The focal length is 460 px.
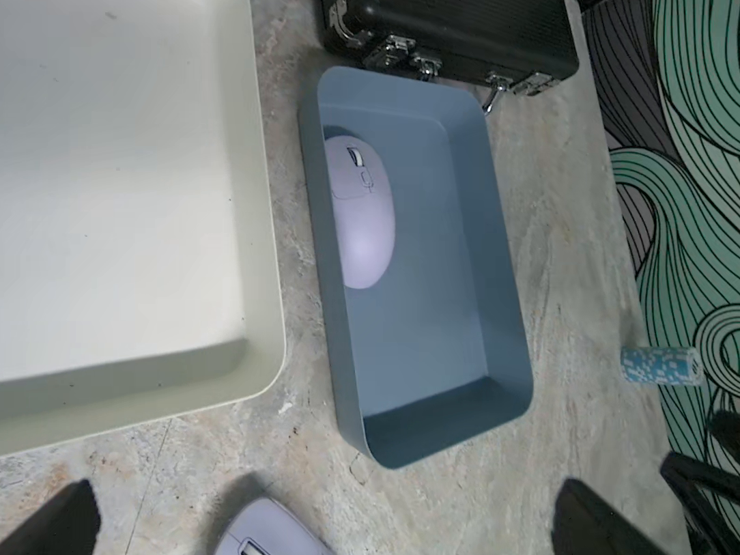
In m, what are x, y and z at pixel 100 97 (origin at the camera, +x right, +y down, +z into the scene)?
(-0.164, -0.102, 0.255)

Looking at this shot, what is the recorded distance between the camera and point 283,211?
1.068ft

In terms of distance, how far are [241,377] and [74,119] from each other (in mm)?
174

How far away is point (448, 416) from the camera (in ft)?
1.28

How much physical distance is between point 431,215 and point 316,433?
20.2 centimetres

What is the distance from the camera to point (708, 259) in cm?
64.8

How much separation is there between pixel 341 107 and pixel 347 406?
21.5cm

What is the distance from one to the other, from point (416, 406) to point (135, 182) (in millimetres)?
261

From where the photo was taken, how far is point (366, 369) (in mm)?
356

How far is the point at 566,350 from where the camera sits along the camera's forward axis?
1.714 ft

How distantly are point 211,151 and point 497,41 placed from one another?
10.82 inches

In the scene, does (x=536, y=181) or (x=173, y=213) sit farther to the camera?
(x=536, y=181)

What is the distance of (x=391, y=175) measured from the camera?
39.3 cm

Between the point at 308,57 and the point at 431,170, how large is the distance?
14.6 cm

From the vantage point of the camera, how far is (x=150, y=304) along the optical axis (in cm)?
26.4

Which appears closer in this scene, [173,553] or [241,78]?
[173,553]

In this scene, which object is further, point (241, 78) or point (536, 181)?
point (536, 181)

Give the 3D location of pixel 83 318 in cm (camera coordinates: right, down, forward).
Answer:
(-15.9, 2.1, 24.2)

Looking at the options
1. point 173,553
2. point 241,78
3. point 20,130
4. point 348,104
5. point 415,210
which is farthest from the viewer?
point 415,210

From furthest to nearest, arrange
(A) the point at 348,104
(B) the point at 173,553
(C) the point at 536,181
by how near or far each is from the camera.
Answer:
(C) the point at 536,181 > (A) the point at 348,104 > (B) the point at 173,553

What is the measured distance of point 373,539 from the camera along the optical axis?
34.8cm

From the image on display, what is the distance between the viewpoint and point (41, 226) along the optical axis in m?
0.23

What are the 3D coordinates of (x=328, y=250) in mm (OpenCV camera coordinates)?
(-31, -18, 320)
